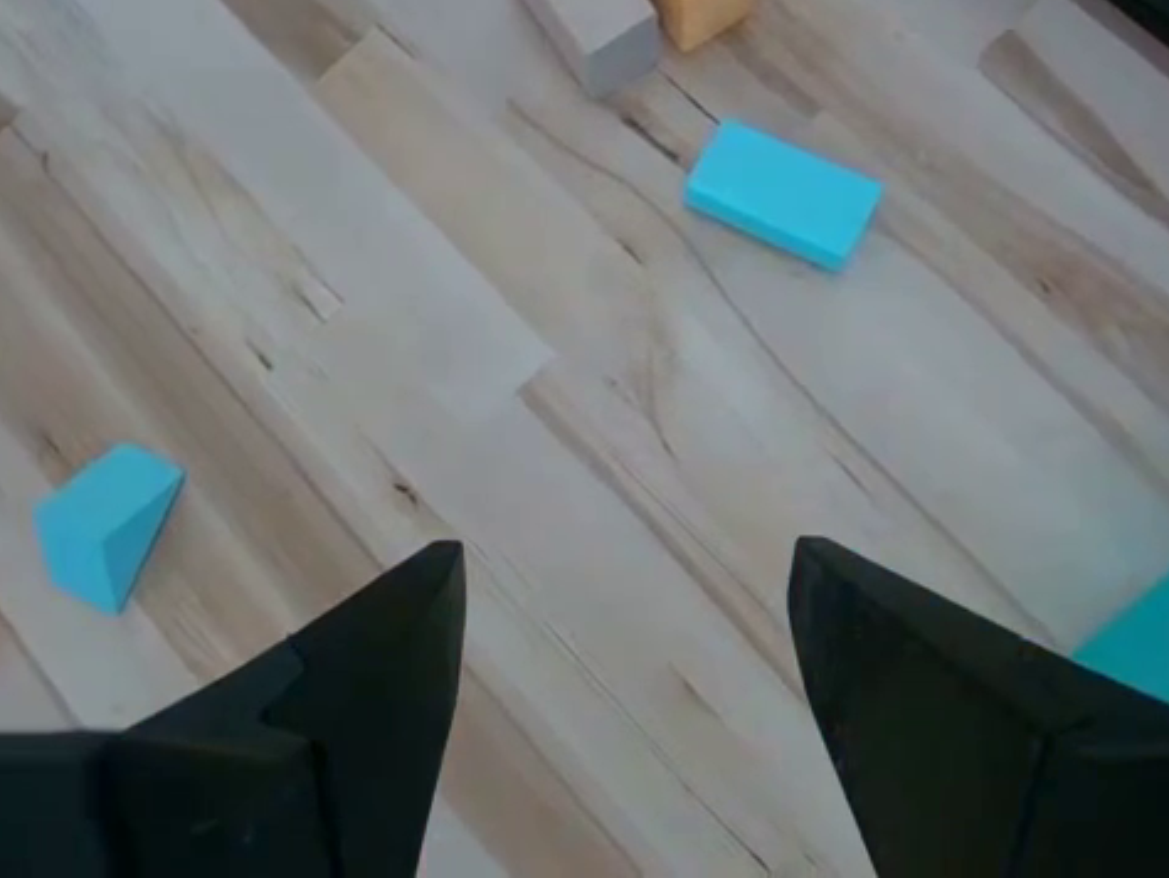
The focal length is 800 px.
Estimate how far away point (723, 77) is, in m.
0.296
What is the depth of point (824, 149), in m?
0.287
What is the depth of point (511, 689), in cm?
27.3
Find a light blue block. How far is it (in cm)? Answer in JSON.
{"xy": [780, 193], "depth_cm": 27.1}
